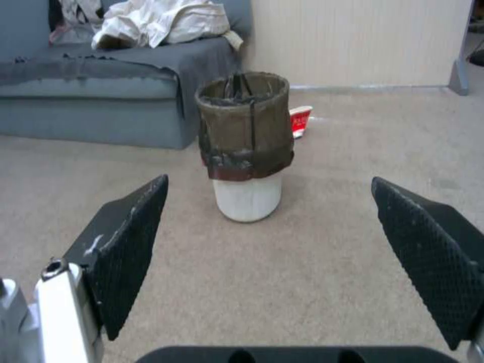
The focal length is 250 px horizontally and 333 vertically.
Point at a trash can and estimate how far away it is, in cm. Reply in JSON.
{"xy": [246, 141], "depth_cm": 55.5}
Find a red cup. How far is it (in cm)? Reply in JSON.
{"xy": [300, 114], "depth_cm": 100.4}
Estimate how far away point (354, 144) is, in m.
0.932
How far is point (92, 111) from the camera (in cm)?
109.5
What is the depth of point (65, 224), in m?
0.720
